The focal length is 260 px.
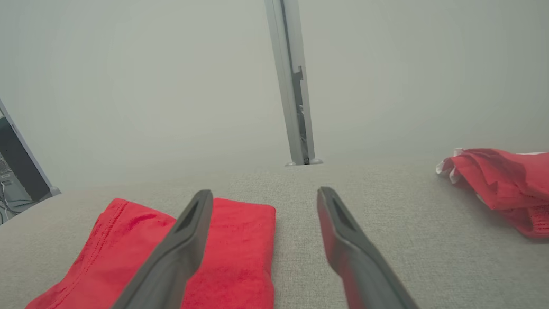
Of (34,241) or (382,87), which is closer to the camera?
(34,241)

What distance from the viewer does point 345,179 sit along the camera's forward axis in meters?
0.386

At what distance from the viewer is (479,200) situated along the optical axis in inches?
11.50

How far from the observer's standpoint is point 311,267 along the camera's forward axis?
0.241 metres

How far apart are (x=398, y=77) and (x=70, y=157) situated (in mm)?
1063

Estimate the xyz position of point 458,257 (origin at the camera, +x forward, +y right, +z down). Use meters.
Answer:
(0.226, 0.161, 0.090)

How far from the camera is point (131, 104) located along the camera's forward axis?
0.781 m

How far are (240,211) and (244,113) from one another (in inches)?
18.75

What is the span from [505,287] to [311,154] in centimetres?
57.2

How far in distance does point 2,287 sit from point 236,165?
0.565 m

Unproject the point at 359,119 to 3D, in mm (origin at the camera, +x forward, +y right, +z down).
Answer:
(692, 220, -91)

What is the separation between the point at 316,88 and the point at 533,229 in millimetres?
534

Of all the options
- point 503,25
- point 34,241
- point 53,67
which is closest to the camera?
point 34,241

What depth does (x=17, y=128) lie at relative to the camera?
867 mm

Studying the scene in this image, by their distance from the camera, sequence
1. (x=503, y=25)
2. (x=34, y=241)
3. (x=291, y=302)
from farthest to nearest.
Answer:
1. (x=503, y=25)
2. (x=34, y=241)
3. (x=291, y=302)

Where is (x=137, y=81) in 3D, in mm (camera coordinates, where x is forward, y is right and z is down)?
(752, -398, -213)

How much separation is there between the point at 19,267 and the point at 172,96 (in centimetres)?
54.1

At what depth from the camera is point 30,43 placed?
745 mm

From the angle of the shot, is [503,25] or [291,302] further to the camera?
[503,25]

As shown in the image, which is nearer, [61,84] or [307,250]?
[307,250]

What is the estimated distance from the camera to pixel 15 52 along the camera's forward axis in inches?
29.99

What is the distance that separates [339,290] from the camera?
0.216m

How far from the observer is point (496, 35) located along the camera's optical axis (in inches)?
22.74
